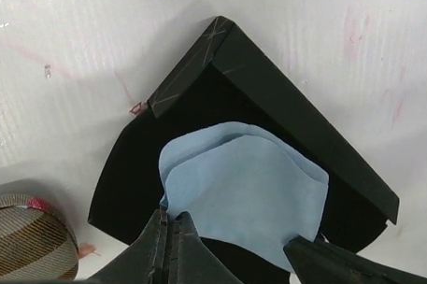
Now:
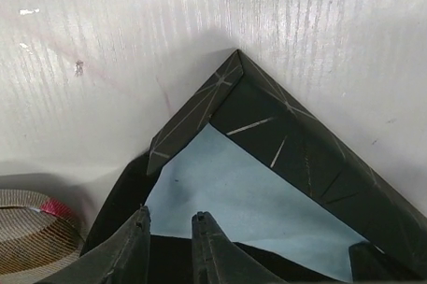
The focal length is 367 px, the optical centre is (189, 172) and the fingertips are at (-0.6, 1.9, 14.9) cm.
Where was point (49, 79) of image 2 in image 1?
[20, 85]
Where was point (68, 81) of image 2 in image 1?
[38, 84]
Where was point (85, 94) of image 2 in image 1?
[54, 95]
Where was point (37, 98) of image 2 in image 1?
[11, 104]
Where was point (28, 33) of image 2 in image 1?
[0, 45]
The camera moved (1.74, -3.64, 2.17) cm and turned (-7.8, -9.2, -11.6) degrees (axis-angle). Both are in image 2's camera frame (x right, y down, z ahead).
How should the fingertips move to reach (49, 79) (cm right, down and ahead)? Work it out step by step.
Same point in image 1: (20, 85)
Lens distortion: small
Without the rotation = (20, 85) rotated by (7.8, 9.2, 11.6) degrees = (106, 10)
Disparity in y = 10 − 79 = -69 px
Pixels from centre = 10 − 172 = -162 px
Depth = (focal length × move down − pixels from centre × move ahead) ÷ disparity = (367 × (-3.64) − (-162) × 2.17) ÷ (-69) = (-1335.88 − (-351.54)) ÷ (-69) = -984.34 ÷ (-69) = 14.3 cm
Right of the camera = (x − centre x) × depth ÷ focal length = (49 − 189) × 14.3 ÷ 367 = -5.5 cm
Down from the camera = (y − centre y) × depth ÷ focal length = (79 − 172) × 14.3 ÷ 367 = -3.6 cm
Offset = (right, down, depth) − fingertips = (-5.5, -3.6, 14.3) − (-0.6, 1.9, 14.9) = (-4.9, -5.5, -0.6) cm
If I closed now, would that point be between the fingertips? no
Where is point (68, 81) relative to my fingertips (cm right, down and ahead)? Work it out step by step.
Same point in image 1: (38, 84)
Lens distortion: small
Without the rotation = (38, 84) rotated by (7.8, 9.2, 11.6) degrees = (123, 12)
Disparity in y = 12 − 81 = -69 px
Pixels from centre = 12 − 172 = -160 px
Depth = (focal length × move down − pixels from centre × move ahead) ÷ disparity = (367 × (-3.64) − (-160) × 2.17) ÷ (-69) = (-1335.88 − (-347.2)) ÷ (-69) = -988.68 ÷ (-69) = 14.3 cm
Right of the camera = (x − centre x) × depth ÷ focal length = (68 − 189) × 14.3 ÷ 367 = -4.7 cm
Down from the camera = (y − centre y) × depth ÷ focal length = (81 − 172) × 14.3 ÷ 367 = -3.5 cm
Offset = (right, down, depth) − fingertips = (-4.7, -3.5, 14.3) − (-0.6, 1.9, 14.9) = (-4.1, -5.4, -0.6) cm
If I closed now, would that point be between the fingertips? no
